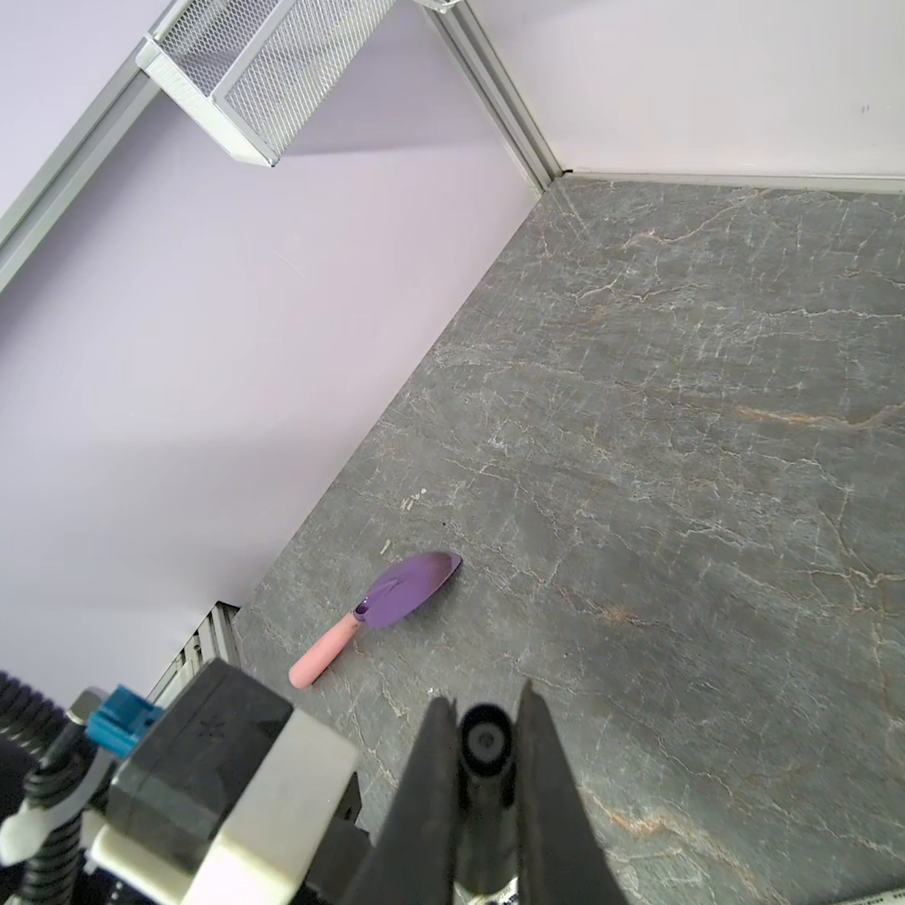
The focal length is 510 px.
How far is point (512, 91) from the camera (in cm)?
64.0
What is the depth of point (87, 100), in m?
0.45
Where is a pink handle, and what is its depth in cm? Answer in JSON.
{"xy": [330, 645], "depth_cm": 49.3}
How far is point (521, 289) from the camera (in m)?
0.61
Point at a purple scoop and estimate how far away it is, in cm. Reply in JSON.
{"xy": [406, 586], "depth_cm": 47.0}
